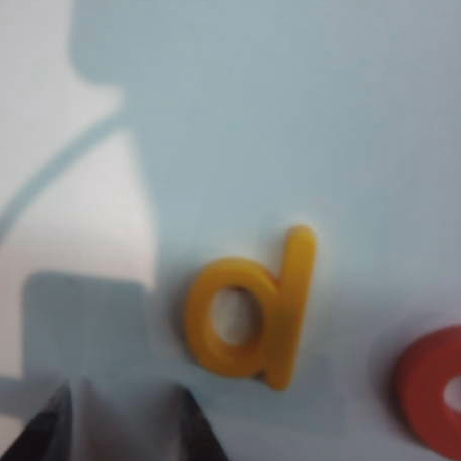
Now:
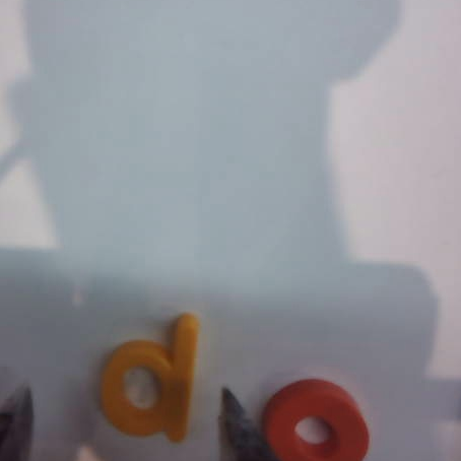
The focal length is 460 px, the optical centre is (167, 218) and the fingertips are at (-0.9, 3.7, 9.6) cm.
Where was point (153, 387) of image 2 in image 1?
[251, 317]
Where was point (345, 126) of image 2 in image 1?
out of view
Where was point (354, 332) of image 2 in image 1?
out of view
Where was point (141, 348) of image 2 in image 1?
[239, 266]
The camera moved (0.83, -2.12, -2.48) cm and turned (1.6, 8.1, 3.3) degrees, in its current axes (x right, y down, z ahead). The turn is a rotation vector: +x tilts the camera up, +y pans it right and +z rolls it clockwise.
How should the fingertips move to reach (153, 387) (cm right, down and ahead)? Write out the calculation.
Same point in image 1: (251, 317)
Lens distortion: small
Corrected for the turn = (251, 317) rotated by (-1.6, -8.1, -3.3) degrees = (191, 326)
Parallax in y = 326 - 387 = -61 px
Pixels from centre = 326 - 218 = 108 px
Depth = (focal length * move down - pixels from centre * move ahead) / parallax = (460 * (-2.12) - 108 * (-2.48)) / (-61) = (-975.2 - (-267.84)) / (-61) = -707.36 / (-61) = 11.6 cm
Right of the camera = (x - centre x) * depth / focal length = (153 - 167) * 11.6 / 460 = -0.4 cm
Down from the camera = (y - centre y) * depth / focal length = (387 - 218) * 11.6 / 460 = 4.3 cm
Offset = (right, down, depth) - fingertips = (-0.4, 4.3, 11.6) - (-0.9, 3.7, 9.6) = (0.5, 0.6, 2.0) cm
Between the fingers? maybe
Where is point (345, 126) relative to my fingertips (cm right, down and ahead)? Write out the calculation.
Same point in image 1: out of view, so can't triangulate
Depth: about 10.5 cm
Right of the camera = (x - centre x) * depth / focal length = (345 - 167) * 10.5 / 460 = 4.1 cm
Down from the camera = (y - centre y) * depth / focal length = (126 - 218) * 10.5 / 460 = -2.1 cm
Offset = (right, down, depth) - fingertips = (4.1, -2.1, 10.5) - (-0.9, 3.7, 9.6) = (5.0, -5.8, 0.9) cm
Between the fingers? no
